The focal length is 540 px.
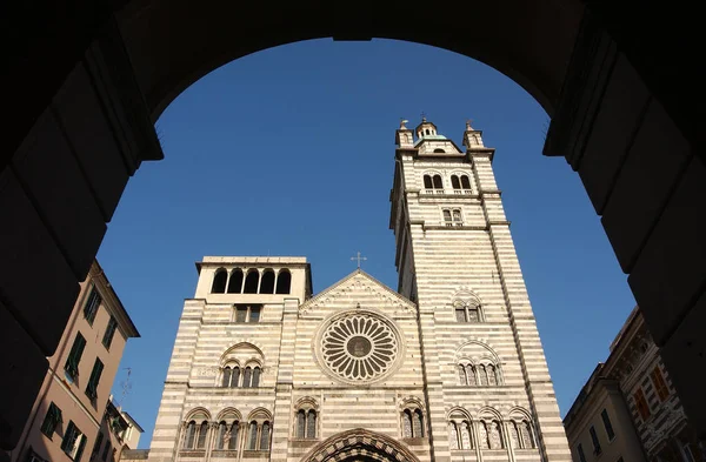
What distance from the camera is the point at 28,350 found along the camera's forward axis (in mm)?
4387

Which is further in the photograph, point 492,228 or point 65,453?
point 492,228

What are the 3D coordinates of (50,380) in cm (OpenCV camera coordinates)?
(-1003, 494, 1794)

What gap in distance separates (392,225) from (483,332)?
16036 millimetres

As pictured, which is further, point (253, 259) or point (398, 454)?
point (253, 259)

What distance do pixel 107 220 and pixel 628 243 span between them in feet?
17.3

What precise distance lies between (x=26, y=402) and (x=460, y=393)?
21523 mm

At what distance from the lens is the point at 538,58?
22.6ft

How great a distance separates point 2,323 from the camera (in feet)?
13.3

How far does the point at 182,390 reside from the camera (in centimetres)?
2356

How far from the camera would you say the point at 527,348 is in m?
24.9

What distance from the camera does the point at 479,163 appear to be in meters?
34.3

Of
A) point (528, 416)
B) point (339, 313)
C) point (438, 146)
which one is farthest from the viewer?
point (438, 146)

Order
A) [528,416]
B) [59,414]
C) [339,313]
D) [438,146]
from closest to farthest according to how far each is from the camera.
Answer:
[59,414] → [528,416] → [339,313] → [438,146]

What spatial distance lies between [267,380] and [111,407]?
26.3ft

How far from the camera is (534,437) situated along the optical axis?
73.2ft

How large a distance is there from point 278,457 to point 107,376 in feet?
26.6

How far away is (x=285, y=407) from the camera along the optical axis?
23.2 metres

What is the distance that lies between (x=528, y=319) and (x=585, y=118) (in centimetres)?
2174

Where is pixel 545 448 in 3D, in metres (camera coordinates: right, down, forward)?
(7.68, 8.69, 21.64)

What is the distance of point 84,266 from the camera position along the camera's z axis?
524 centimetres

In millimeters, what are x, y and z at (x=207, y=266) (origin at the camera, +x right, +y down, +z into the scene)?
(-7686, 1867, 28672)
